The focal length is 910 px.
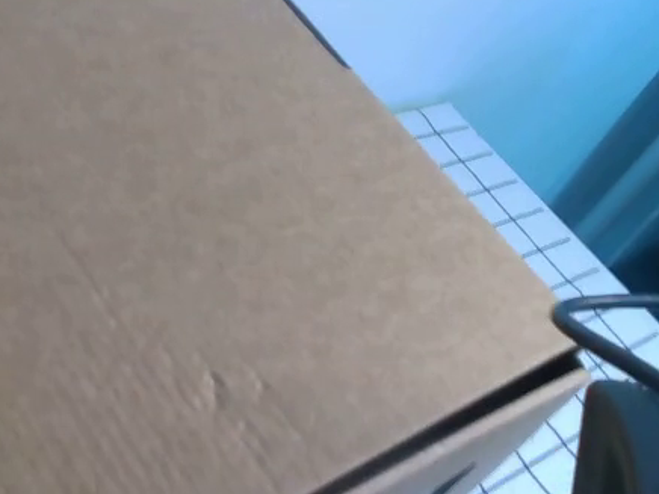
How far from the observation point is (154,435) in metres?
0.24

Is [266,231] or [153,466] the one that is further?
[266,231]

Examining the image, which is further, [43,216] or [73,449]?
[43,216]

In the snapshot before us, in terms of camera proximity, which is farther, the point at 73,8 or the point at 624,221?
the point at 624,221

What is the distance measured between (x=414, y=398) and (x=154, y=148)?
119mm

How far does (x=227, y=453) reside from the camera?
0.24 metres

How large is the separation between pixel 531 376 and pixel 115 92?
17.0cm

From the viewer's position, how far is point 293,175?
1.052 feet

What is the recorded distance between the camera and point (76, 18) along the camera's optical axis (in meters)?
0.34

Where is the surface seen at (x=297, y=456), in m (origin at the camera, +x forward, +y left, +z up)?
(0.245, 0.009, -0.056)

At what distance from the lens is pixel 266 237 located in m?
0.30

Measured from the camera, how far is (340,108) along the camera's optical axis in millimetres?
357

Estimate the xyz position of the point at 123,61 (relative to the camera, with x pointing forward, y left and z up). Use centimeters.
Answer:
(33.1, 7.5, 6.7)

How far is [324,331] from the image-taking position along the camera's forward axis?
278mm

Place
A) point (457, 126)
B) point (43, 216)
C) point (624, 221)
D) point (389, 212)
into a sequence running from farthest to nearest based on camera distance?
1. point (624, 221)
2. point (457, 126)
3. point (389, 212)
4. point (43, 216)

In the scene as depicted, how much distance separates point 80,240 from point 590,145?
42.29 inches

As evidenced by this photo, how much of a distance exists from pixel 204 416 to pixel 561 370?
12.8cm

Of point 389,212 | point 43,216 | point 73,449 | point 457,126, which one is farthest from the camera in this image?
point 457,126

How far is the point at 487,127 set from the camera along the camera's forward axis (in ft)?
3.41

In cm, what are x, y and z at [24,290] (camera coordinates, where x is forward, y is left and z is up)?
(25.0, 8.4, -1.2)

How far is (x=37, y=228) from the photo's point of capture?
26.5cm

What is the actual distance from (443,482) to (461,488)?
3.2 centimetres

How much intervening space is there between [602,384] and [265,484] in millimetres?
141
